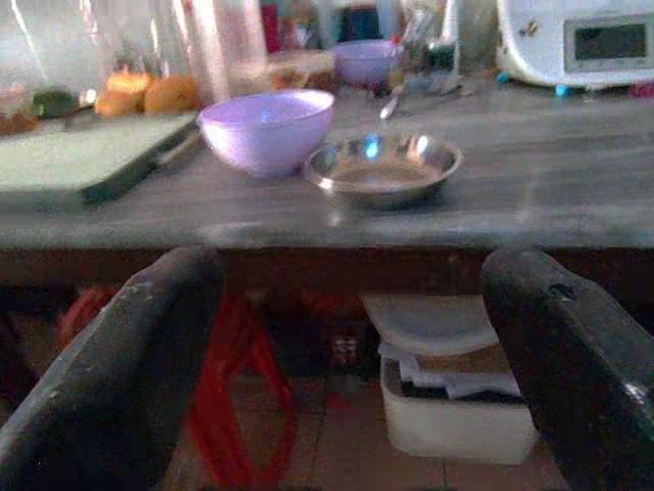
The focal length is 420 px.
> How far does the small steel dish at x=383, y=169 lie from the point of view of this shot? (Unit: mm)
388 mm
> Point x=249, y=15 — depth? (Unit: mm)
583 mm
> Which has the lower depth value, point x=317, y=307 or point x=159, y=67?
point x=159, y=67
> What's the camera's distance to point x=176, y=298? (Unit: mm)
74 mm
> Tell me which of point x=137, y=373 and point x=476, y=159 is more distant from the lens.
point x=476, y=159
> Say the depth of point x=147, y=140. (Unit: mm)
486 mm
